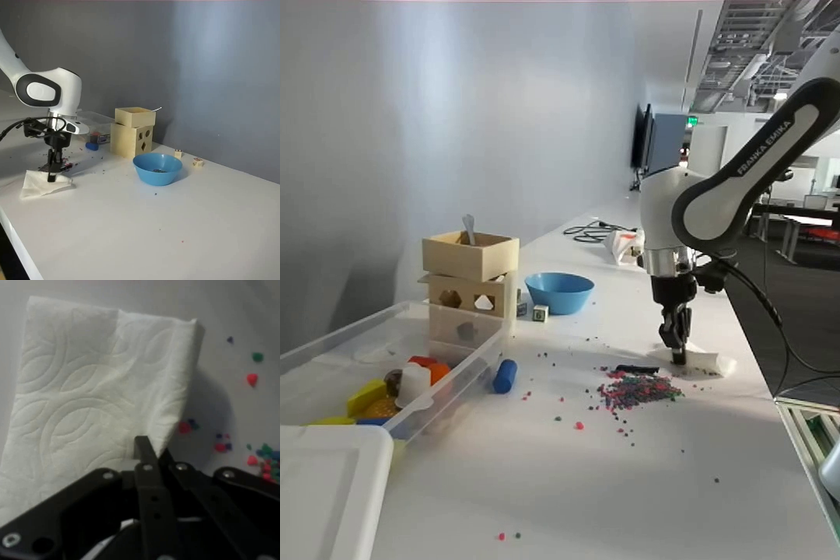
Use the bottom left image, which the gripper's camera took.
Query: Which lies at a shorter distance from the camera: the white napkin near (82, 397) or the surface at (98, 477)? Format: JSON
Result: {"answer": "surface at (98, 477)"}
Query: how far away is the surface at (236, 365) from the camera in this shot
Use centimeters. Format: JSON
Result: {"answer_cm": 17.6}
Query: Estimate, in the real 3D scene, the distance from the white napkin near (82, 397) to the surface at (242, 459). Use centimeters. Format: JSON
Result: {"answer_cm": 10.3}
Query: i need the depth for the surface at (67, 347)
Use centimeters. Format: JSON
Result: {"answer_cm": 15.6}
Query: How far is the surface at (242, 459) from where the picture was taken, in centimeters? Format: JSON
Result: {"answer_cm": 18.3}
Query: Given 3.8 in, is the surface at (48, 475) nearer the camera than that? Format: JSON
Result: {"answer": false}
